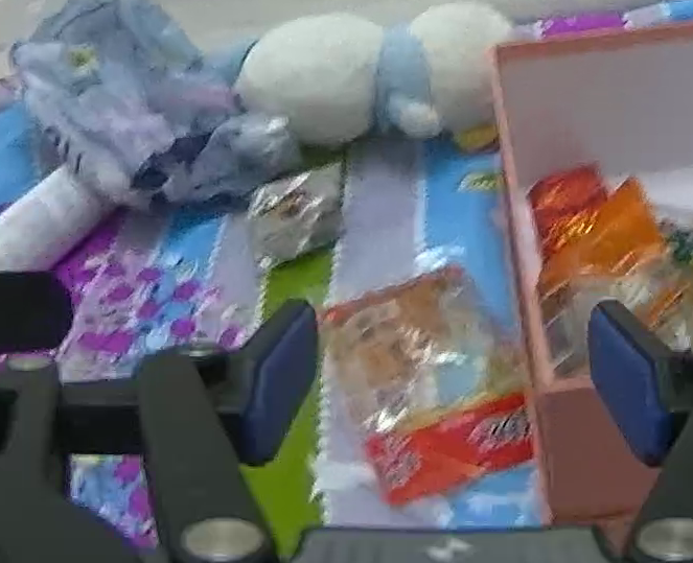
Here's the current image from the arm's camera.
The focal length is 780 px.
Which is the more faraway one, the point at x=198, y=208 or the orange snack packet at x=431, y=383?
point at x=198, y=208
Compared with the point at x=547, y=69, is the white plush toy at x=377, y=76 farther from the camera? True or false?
true
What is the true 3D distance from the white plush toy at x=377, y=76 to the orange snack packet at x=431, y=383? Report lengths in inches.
11
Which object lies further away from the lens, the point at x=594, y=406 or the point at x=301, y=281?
point at x=301, y=281
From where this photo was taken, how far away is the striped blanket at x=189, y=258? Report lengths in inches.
23
